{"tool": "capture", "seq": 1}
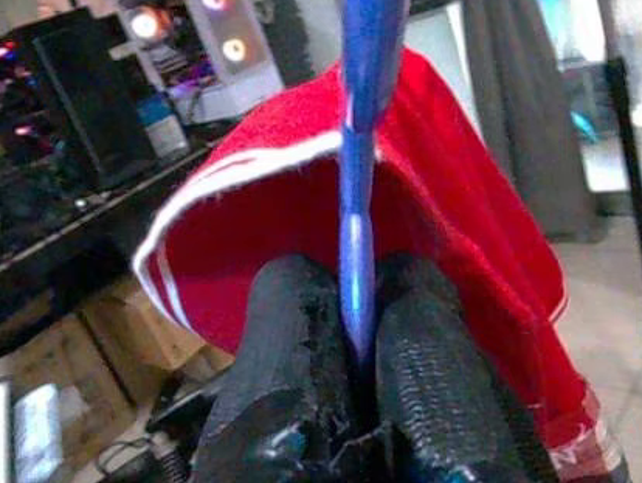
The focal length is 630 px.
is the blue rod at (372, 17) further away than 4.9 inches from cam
No.

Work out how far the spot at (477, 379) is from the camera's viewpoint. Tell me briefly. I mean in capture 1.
The depth is 2.6 inches.

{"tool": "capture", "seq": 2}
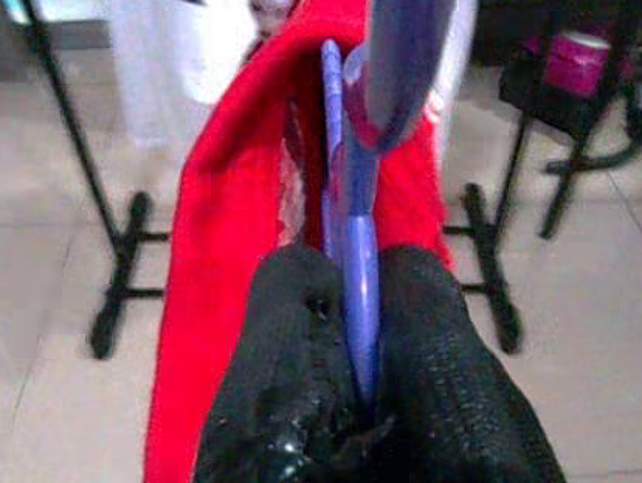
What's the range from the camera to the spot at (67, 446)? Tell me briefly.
About 33.9 inches.

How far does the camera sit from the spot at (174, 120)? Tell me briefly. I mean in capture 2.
Estimated at 32.3 inches.

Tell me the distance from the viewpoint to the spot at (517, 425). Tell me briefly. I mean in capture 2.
Roughly 2.4 inches.

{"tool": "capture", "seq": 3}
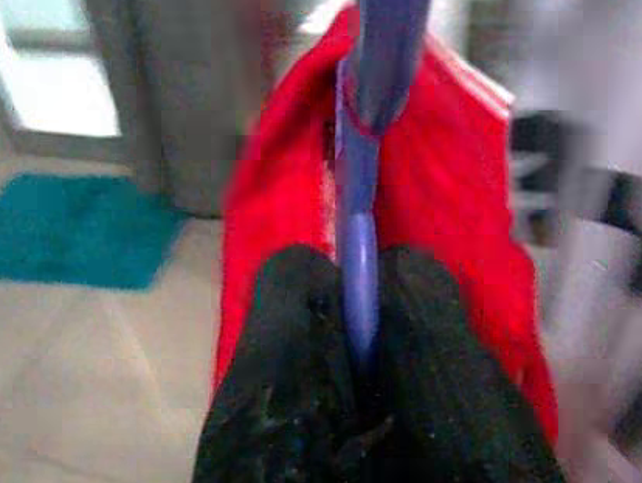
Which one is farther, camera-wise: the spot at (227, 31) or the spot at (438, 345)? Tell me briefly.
My answer is the spot at (227, 31).

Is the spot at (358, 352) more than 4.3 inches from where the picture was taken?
No.

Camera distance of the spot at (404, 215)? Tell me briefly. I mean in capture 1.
It's about 3.9 inches away.

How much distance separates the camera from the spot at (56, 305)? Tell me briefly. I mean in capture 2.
I'd estimate 40.1 inches.

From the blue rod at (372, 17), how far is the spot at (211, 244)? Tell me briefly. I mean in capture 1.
Around 2.2 inches, point to point.

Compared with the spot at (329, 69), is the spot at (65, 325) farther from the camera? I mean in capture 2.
Yes.

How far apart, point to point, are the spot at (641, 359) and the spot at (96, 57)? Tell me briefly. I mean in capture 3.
38.9 inches

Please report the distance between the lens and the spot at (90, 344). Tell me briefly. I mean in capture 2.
That's 37.5 inches.

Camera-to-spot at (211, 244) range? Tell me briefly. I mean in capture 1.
Somewhere near 4.4 inches.

